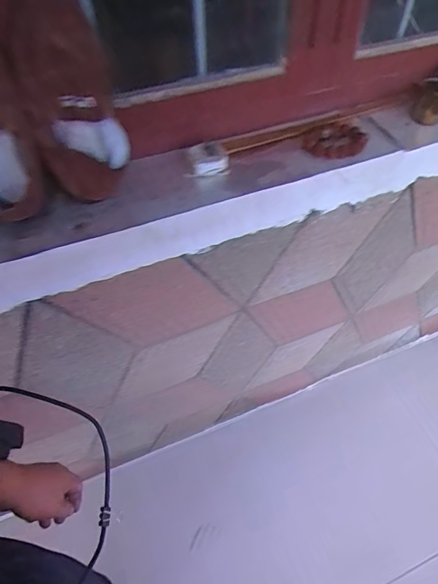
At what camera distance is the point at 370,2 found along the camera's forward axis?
2.136 feet

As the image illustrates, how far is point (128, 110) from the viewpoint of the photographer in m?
0.679

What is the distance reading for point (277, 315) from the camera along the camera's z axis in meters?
0.969

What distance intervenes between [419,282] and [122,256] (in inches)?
34.10

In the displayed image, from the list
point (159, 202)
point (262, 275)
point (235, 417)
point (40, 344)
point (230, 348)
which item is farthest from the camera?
point (235, 417)

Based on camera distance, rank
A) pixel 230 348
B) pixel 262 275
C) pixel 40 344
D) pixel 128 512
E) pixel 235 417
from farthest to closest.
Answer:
1. pixel 235 417
2. pixel 128 512
3. pixel 230 348
4. pixel 262 275
5. pixel 40 344

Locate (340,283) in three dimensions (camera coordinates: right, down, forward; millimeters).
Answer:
(290, -18, 963)

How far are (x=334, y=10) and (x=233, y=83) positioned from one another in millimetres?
176

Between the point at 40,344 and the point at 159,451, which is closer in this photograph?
the point at 40,344

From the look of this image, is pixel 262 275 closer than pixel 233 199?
No

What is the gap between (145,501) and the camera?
1229 millimetres

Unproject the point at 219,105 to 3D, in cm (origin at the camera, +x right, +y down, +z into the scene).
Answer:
(0.2, -30.4, 68.1)

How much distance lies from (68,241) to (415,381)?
140.2cm

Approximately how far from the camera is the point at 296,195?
0.667 meters

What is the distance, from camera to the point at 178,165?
665 millimetres

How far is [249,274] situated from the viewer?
0.792 metres

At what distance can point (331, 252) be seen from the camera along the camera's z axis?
0.837m

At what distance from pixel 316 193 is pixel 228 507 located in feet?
3.377

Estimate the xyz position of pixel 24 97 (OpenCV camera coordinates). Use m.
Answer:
(-0.260, -0.260, 0.571)

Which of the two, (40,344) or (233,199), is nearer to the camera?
(233,199)

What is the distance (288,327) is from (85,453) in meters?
0.648

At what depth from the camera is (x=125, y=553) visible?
3.780 feet

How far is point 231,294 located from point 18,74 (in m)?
0.489
